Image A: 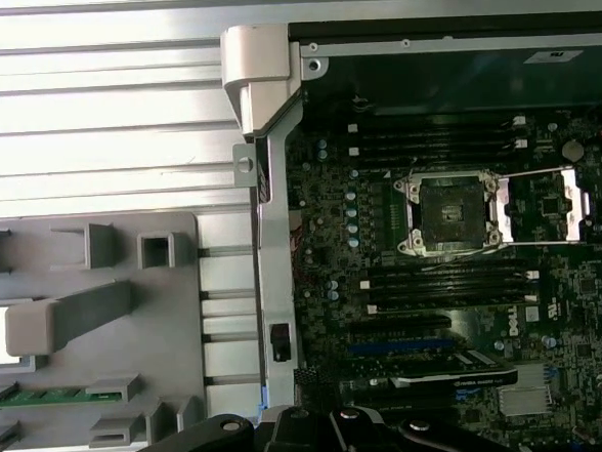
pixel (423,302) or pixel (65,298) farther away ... pixel (423,302)
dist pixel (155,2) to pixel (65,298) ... 29.1 centimetres
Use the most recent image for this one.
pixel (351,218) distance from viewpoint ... 36.3 centimetres
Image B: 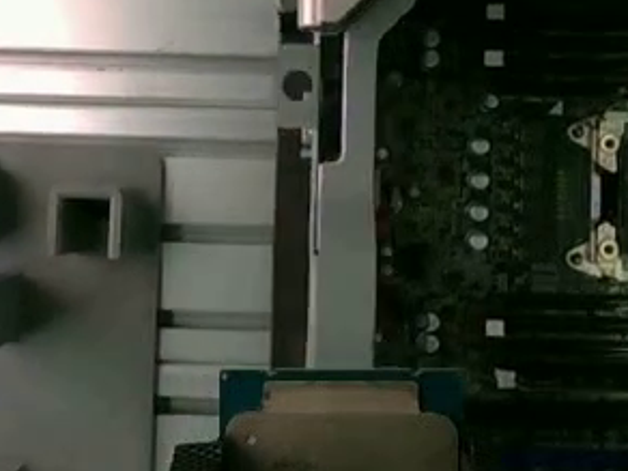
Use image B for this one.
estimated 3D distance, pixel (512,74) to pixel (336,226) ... 17.6 centimetres
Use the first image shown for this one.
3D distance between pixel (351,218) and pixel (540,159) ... 18.2 centimetres
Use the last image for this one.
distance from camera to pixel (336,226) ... 23.5 centimetres
